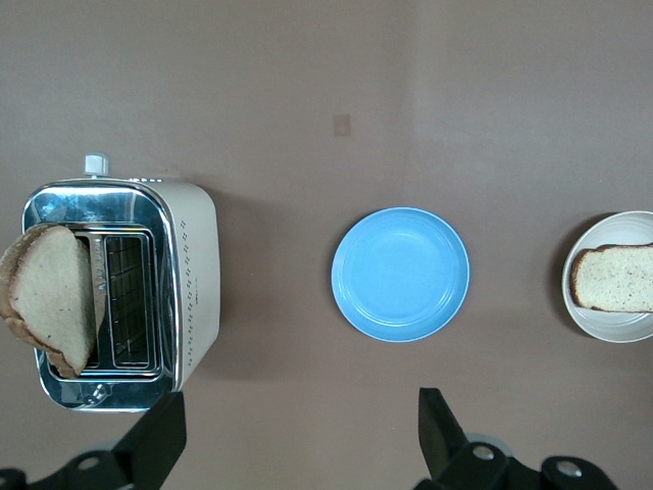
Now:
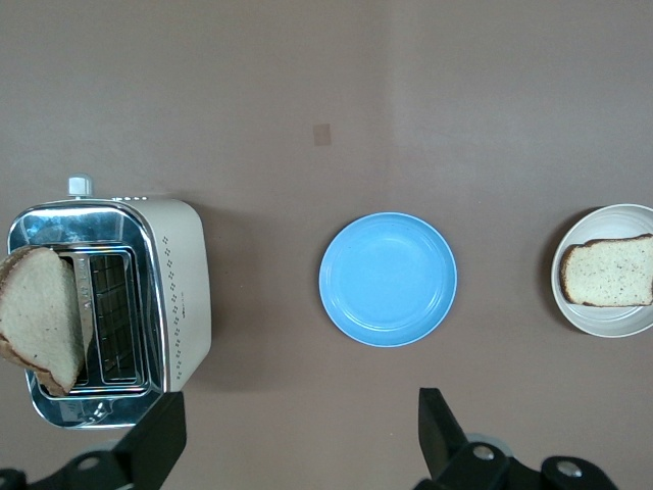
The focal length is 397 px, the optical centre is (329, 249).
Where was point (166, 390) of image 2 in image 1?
[177, 377]
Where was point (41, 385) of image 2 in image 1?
[51, 365]
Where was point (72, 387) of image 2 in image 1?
[83, 369]
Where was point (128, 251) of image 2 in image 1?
[146, 234]
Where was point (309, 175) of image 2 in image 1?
[326, 165]
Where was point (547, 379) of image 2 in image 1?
[551, 380]
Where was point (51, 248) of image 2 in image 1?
[67, 227]
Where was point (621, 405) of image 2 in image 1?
[622, 409]
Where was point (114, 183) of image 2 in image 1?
[127, 163]
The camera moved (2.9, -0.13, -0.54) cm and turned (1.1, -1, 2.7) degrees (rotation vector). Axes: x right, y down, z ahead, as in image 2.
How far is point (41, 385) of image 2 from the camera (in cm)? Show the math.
In image 1: (51, 365)
Lens distortion: small
Corrected for the turn = (51, 365) rotated by (-1.1, 1, -2.7) degrees = (65, 385)
Parallax in x = 65 - 41 = 24 px
Pixels from centre = 65 - 329 = -264 px
Depth = (focal length · move right - pixels from centre · move ahead) / parallax = (397 · 2.9 - (-264) · (-0.54)) / 24 = (1151.3 - 142.56) / 24 = 1008.74 / 24 = 42.0 cm
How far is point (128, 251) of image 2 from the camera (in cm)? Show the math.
In image 1: (146, 234)
Lens distortion: small
Corrected for the turn = (146, 234) rotated by (-1.1, 1, -2.7) degrees = (154, 250)
Parallax in x = 154 - 128 = 26 px
Pixels from centre = 154 - 329 = -175 px
Depth = (focal length · move right - pixels from centre · move ahead) / parallax = (397 · 2.9 - (-175) · (-0.54)) / 26 = (1151.3 - 94.5) / 26 = 1056.8 / 26 = 40.6 cm
